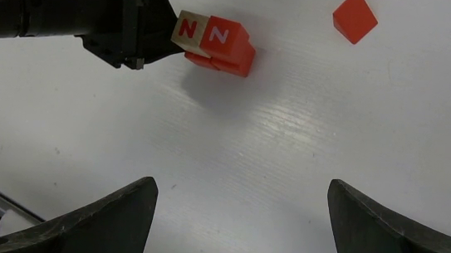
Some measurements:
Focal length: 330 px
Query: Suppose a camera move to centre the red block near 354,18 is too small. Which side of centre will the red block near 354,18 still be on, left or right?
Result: Right.
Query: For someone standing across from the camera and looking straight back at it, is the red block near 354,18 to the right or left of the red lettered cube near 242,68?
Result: Left.
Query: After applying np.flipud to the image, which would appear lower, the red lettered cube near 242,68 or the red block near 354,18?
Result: The red block.
